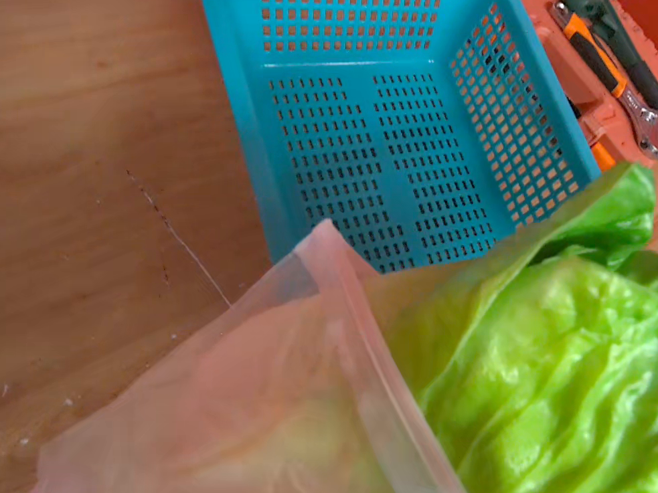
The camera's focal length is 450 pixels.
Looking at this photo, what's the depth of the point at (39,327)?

0.337 m

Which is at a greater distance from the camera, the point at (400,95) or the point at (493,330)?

the point at (400,95)

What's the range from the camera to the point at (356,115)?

0.441 m

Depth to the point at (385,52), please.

0.464 m

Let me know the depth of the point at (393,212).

0.408 m

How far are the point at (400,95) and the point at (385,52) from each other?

0.044 m

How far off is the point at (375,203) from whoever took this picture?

0.408 m

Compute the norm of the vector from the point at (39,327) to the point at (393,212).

0.258 m

